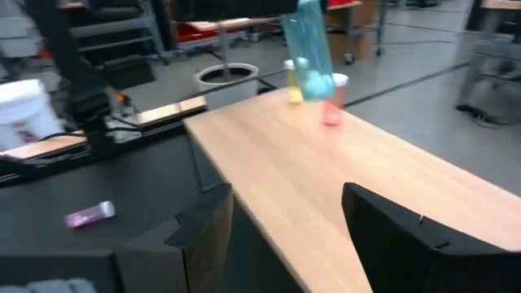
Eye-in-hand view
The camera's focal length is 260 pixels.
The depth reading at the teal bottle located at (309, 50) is 15 centimeters.
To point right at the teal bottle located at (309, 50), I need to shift 2 centimeters to the right and 5 centimeters up.
